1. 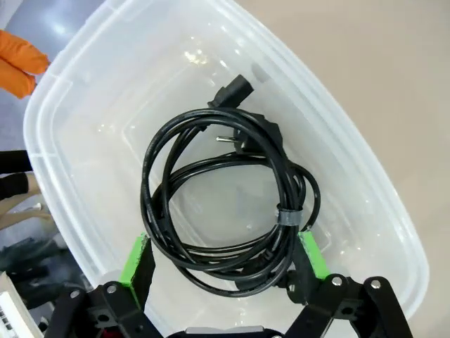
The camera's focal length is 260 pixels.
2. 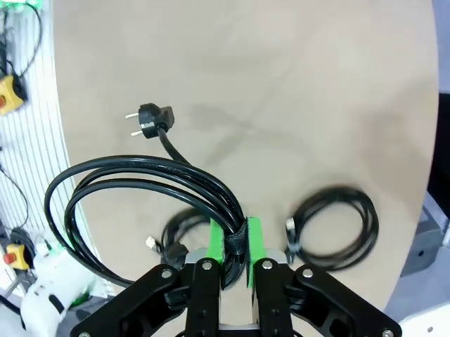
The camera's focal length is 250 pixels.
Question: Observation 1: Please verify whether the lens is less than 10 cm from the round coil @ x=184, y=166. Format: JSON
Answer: {"estimate": false}

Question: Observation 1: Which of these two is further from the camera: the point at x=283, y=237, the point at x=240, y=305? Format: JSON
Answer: {"estimate": "point at x=240, y=305"}

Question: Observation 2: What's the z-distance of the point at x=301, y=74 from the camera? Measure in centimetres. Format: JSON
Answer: {"estimate_cm": 29.5}

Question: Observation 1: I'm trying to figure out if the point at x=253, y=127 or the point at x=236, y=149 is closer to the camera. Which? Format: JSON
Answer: {"estimate": "point at x=253, y=127"}

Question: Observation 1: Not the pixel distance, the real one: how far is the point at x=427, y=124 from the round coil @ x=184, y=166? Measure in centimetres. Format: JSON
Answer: {"estimate_cm": 27.1}

